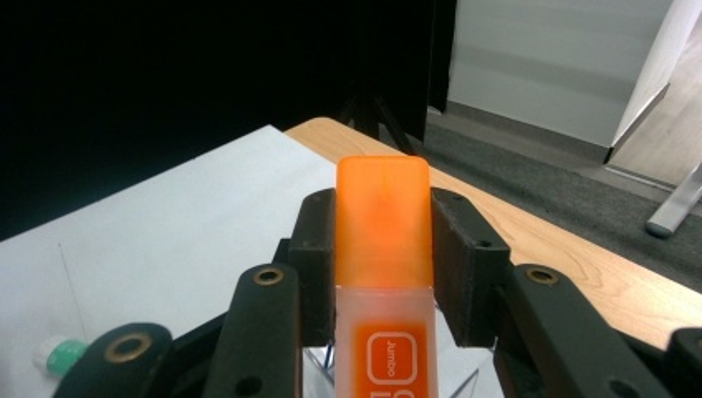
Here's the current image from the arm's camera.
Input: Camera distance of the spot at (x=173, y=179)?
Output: 458 mm.
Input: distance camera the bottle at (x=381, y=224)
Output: 80 mm.
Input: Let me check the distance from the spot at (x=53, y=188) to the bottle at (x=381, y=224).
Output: 895 mm.
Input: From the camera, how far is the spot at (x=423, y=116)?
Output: 1358 mm.
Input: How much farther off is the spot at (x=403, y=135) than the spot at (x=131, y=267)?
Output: 1102 mm.
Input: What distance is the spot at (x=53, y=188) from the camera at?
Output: 731 mm.
